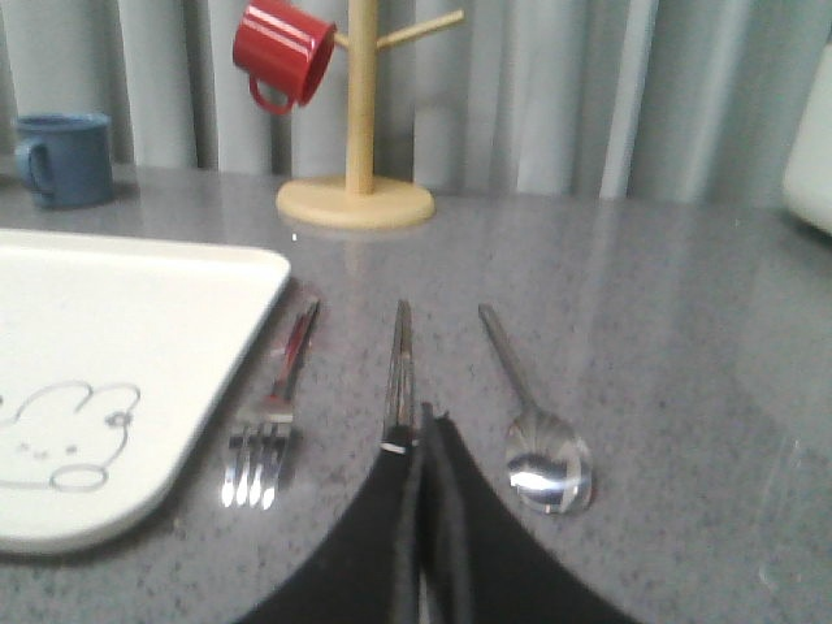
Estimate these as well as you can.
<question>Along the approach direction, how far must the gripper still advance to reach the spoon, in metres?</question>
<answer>Roughly 0.131 metres ahead of the tips.</answer>
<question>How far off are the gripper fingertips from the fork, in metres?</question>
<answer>The gap is 0.161 metres.</answer>
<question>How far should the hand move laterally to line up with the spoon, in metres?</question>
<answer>It comes to 0.053 metres to the right.</answer>
